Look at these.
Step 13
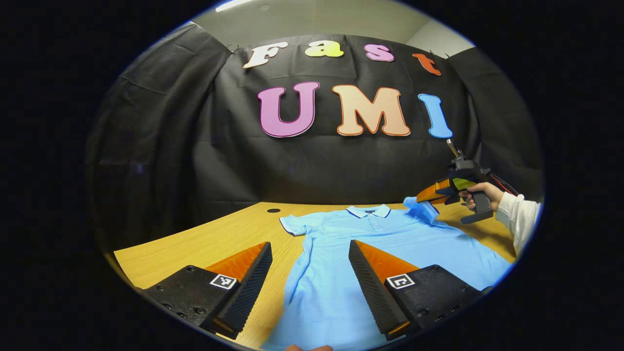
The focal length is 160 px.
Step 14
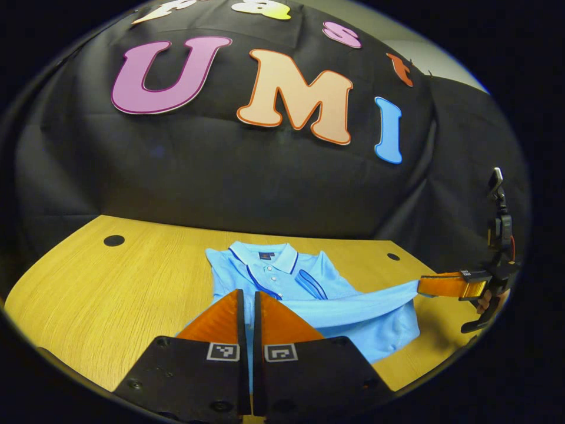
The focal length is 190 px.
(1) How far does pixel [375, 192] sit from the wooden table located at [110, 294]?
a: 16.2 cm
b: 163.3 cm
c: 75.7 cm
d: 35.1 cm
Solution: c
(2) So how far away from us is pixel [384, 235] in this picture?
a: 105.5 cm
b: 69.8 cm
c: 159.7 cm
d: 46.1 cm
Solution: b
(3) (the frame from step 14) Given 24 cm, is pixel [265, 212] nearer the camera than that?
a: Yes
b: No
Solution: b
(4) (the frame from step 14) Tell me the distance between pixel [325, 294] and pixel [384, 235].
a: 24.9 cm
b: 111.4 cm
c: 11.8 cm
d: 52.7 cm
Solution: d
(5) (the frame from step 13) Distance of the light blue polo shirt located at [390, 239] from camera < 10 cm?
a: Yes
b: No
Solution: b
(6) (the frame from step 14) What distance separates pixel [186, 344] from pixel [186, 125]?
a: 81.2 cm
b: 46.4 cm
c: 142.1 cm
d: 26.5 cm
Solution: b
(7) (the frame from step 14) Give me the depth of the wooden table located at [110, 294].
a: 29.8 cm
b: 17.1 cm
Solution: b
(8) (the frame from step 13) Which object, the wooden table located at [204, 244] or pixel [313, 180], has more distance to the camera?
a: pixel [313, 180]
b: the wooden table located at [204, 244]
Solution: a
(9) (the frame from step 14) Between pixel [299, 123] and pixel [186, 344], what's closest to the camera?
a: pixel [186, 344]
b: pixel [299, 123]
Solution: a
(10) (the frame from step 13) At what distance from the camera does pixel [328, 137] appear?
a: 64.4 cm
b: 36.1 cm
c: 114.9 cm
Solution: a
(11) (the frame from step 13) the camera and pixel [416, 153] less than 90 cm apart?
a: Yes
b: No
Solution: a
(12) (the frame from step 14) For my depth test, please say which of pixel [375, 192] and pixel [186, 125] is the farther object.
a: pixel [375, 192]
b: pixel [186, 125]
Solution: a
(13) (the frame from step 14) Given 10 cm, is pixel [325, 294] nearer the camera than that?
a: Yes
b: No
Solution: b
